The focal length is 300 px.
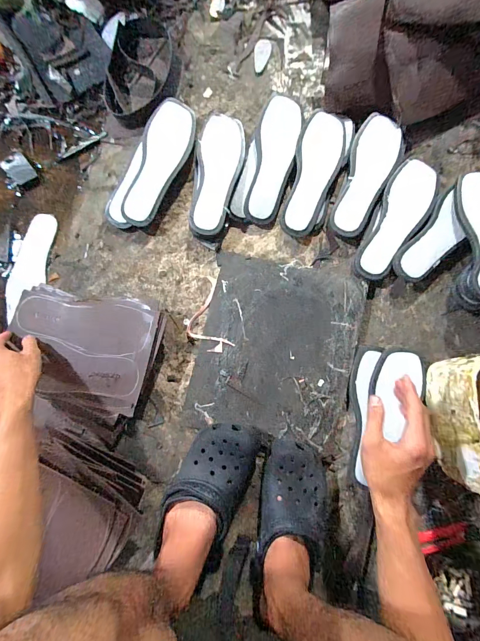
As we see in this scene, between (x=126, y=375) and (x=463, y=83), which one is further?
(x=463, y=83)

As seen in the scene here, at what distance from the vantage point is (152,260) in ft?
1.901

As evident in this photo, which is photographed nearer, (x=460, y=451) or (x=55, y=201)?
(x=460, y=451)

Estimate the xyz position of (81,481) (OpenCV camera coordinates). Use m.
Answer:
(-0.256, 0.259, 0.484)

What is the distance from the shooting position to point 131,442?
0.528 metres

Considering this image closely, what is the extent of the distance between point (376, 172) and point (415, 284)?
0.728 ft

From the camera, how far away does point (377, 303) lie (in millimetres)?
564

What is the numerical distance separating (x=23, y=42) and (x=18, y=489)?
901 millimetres

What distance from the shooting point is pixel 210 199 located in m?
0.552

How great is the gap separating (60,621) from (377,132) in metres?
0.741

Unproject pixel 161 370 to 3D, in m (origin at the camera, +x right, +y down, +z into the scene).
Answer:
(-0.144, 0.091, 0.553)

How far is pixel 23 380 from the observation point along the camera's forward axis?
43.2 cm

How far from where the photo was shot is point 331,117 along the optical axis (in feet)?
1.834

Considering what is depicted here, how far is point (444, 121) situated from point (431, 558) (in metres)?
0.793

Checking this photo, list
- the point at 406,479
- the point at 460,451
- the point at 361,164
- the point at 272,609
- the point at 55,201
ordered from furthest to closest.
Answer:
the point at 55,201 → the point at 361,164 → the point at 460,451 → the point at 272,609 → the point at 406,479

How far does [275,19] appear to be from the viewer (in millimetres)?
620

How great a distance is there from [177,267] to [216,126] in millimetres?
279

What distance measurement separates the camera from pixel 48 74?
0.651 metres

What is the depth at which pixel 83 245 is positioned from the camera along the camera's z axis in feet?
1.963

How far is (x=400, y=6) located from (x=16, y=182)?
789mm

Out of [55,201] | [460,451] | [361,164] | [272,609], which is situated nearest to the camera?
[272,609]

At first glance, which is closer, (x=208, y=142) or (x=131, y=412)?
(x=131, y=412)

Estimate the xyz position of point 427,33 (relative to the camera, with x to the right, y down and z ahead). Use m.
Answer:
(0.320, -0.488, 0.510)
